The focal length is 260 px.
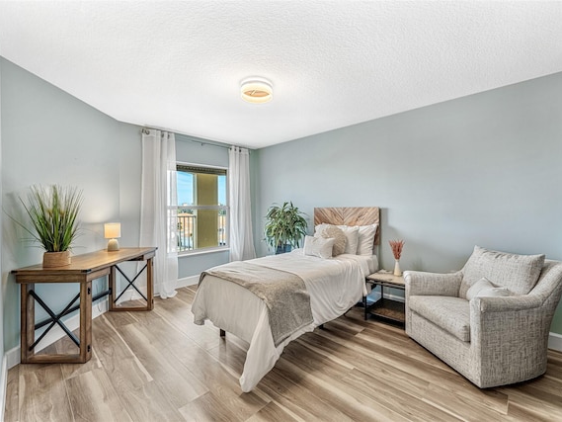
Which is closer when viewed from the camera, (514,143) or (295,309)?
(295,309)

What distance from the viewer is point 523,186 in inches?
101

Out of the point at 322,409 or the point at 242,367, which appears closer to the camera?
the point at 322,409

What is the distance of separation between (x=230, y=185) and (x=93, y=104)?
2406mm

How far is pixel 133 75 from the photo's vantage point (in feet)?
7.82

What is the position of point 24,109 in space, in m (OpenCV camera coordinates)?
(-2.32, -0.92, 2.37)

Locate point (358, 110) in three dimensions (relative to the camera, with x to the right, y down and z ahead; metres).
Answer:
(0.97, -1.27, 3.30)

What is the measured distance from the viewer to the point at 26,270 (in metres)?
2.18

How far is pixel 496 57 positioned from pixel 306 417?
3056 millimetres

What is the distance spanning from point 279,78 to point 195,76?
77 centimetres

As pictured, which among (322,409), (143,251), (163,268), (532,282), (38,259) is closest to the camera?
(322,409)

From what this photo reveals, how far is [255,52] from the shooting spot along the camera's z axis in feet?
6.67

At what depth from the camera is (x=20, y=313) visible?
2.27 meters

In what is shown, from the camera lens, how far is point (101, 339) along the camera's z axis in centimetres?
262

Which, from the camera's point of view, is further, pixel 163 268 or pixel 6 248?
pixel 163 268

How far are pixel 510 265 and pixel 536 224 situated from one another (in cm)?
63

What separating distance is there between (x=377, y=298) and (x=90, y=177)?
3.93 meters

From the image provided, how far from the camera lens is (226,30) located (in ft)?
5.86

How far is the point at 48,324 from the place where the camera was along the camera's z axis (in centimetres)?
257

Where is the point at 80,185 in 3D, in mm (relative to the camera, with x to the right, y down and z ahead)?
(-2267, -291, 2966)

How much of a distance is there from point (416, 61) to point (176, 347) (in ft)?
10.9

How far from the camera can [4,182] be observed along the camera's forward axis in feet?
7.23

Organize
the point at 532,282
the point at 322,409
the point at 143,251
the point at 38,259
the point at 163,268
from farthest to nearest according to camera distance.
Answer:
the point at 163,268
the point at 143,251
the point at 38,259
the point at 532,282
the point at 322,409
